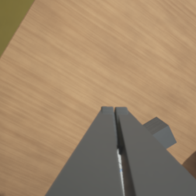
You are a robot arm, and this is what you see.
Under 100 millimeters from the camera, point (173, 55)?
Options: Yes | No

No

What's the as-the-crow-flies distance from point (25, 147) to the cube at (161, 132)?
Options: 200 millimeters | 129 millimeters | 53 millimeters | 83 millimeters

200 millimeters

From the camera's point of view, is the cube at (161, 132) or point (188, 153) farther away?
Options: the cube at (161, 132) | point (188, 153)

point (188, 153)

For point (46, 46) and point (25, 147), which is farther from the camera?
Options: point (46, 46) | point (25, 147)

point (25, 147)

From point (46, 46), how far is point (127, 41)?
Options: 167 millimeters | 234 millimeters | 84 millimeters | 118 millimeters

118 millimeters

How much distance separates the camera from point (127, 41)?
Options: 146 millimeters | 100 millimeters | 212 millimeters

212 millimeters

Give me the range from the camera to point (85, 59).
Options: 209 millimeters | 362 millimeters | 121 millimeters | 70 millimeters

209 millimeters

